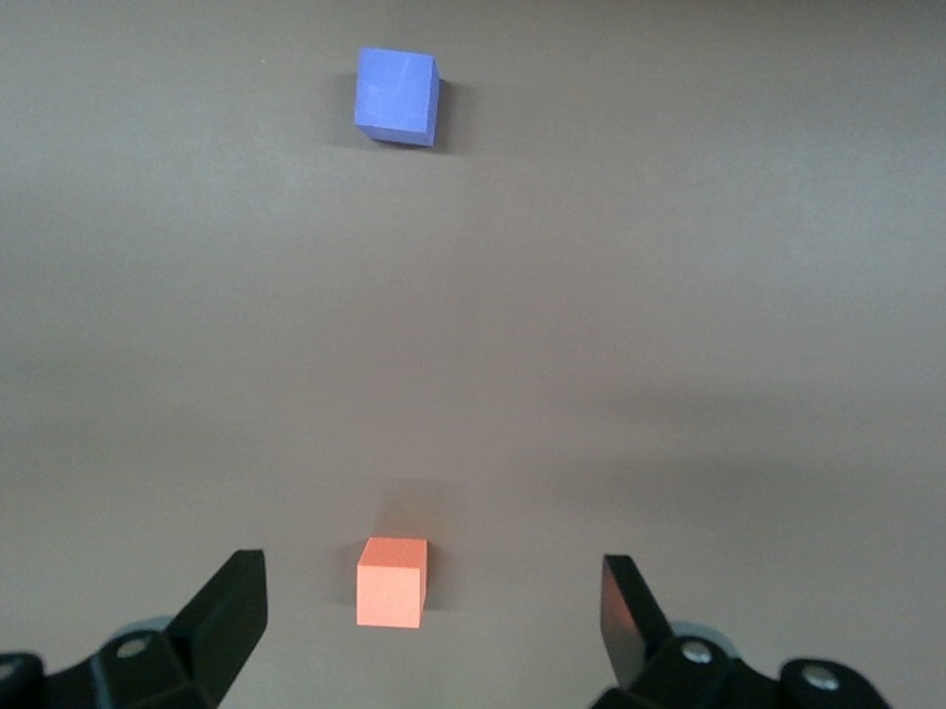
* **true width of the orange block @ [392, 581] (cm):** 6
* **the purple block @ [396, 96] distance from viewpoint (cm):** 45
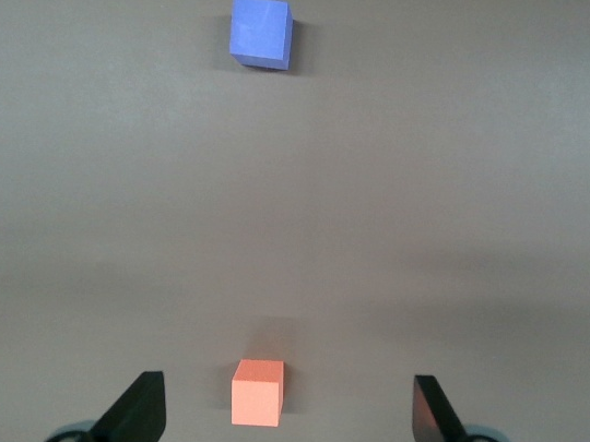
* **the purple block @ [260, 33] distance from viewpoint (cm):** 45
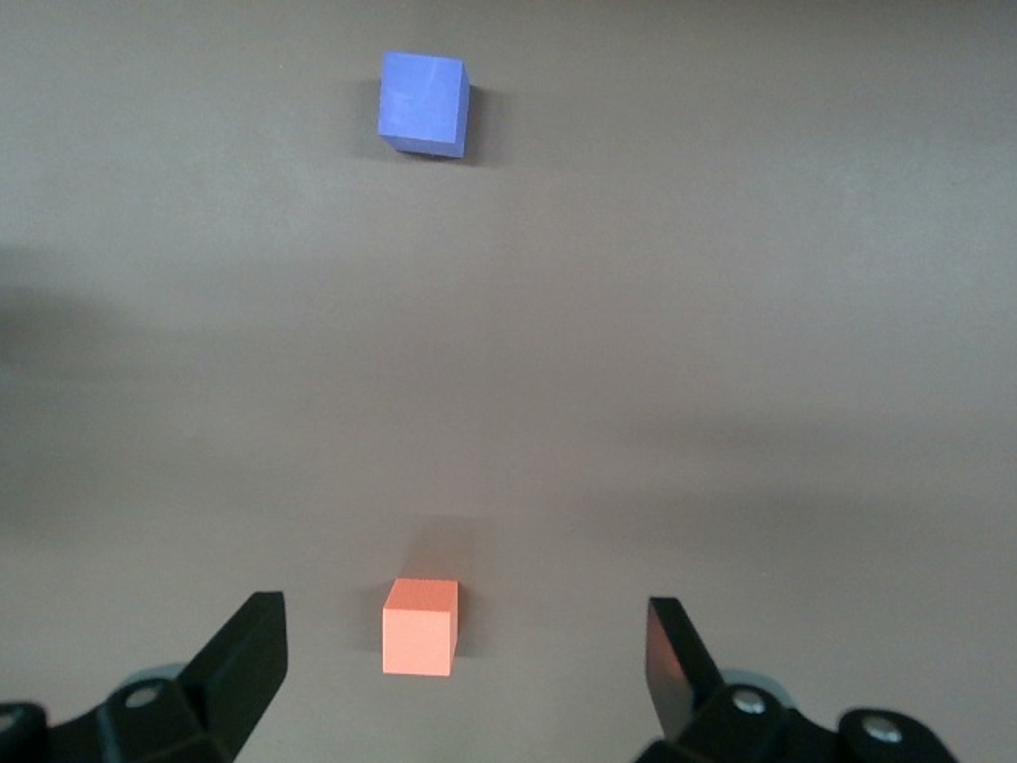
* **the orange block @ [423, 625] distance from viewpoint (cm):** 53
